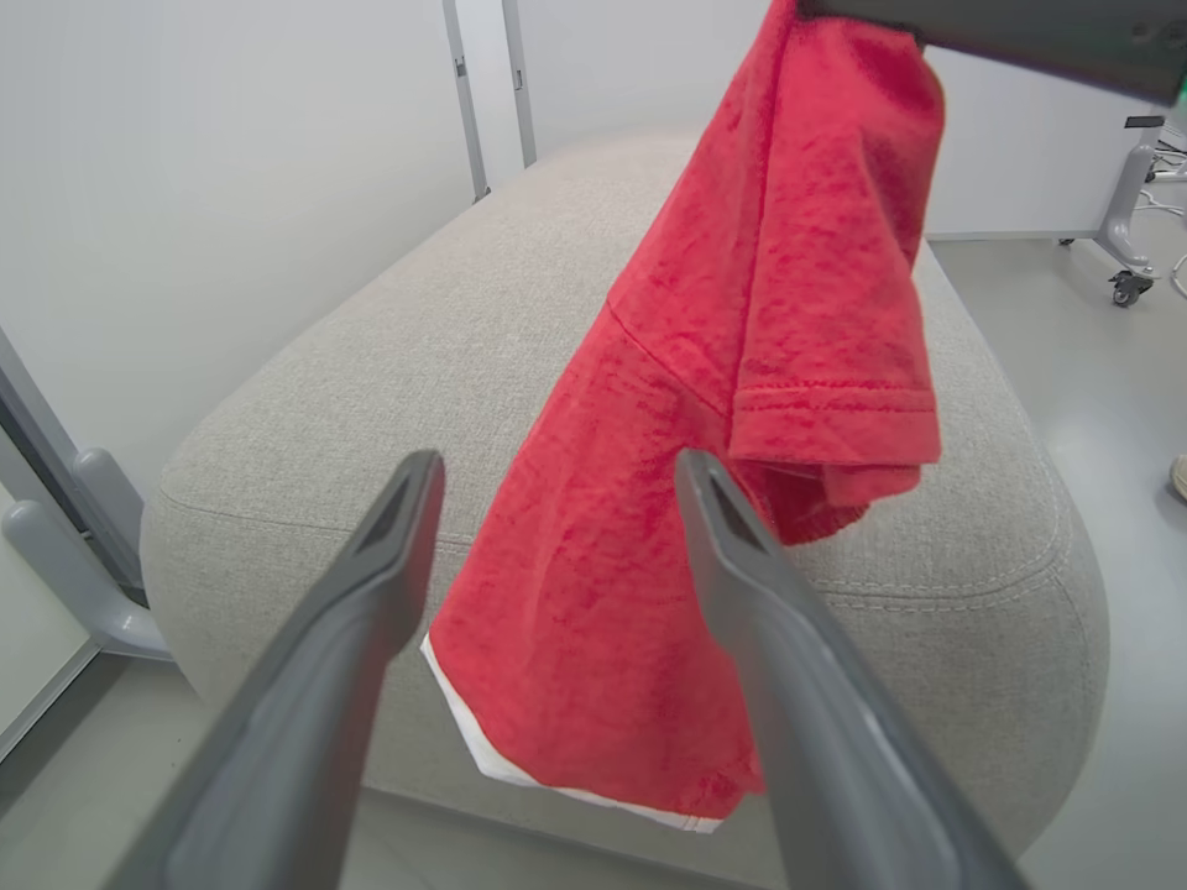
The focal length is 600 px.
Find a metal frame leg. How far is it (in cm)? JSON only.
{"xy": [83, 567], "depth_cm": 58.4}
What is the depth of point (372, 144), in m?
1.02
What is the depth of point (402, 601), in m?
0.08
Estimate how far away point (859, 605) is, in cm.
24.5
